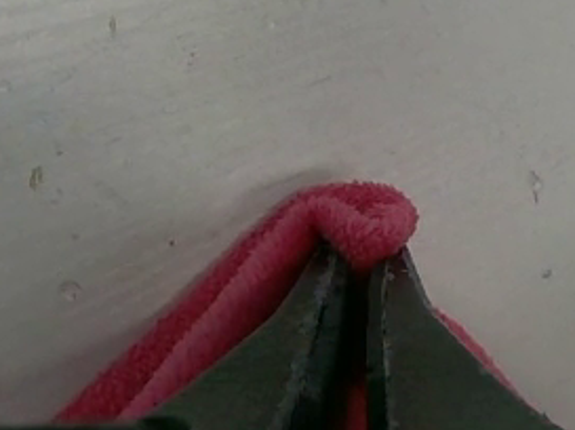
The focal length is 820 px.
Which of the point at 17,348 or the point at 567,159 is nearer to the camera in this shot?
the point at 17,348

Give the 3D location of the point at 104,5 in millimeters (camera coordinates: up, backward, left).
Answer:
(34, -137, 30)

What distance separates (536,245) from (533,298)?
12mm

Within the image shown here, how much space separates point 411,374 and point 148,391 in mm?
62

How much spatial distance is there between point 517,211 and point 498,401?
0.100 m

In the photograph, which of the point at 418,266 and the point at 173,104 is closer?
the point at 173,104

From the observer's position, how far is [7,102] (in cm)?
13.3

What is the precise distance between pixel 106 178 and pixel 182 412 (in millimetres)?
66

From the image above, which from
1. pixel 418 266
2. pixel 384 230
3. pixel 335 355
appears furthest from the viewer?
pixel 418 266

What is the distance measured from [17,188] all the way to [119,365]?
3.3 cm

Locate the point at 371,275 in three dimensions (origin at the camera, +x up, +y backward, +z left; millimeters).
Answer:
(-9, -129, -13)

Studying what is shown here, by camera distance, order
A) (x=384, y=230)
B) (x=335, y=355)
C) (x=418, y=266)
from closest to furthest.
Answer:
(x=335, y=355) → (x=384, y=230) → (x=418, y=266)

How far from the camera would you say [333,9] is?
0.153 m

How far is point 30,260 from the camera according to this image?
0.450ft

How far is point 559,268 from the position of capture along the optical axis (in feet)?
0.591

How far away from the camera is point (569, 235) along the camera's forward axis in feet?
0.592

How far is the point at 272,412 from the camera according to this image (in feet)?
0.267

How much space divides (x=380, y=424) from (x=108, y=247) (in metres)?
0.075

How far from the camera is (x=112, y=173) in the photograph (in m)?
0.141

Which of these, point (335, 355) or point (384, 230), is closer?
point (335, 355)

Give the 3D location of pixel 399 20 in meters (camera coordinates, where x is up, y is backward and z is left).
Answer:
(0.038, -0.158, -0.022)

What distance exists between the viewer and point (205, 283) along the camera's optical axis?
14.6cm

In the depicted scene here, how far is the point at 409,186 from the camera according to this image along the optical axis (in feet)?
0.535
